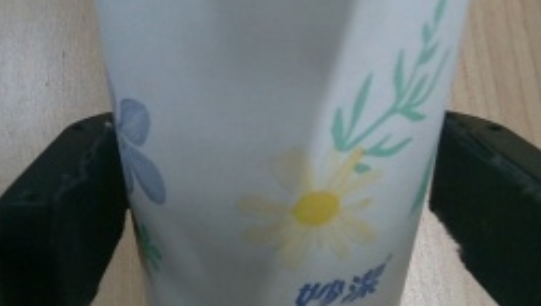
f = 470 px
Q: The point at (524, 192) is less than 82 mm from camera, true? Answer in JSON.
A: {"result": true}
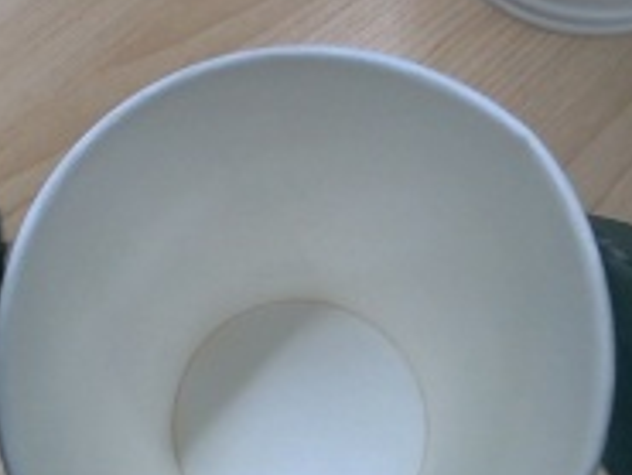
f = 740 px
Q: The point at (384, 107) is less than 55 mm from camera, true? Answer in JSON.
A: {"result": false}
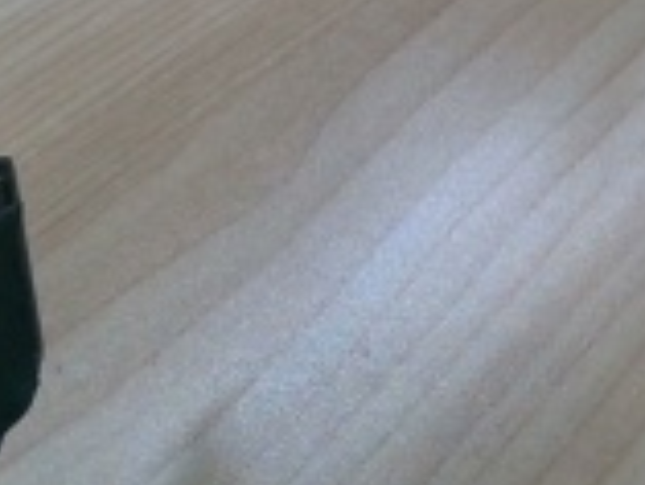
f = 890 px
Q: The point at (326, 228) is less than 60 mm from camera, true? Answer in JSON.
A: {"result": false}
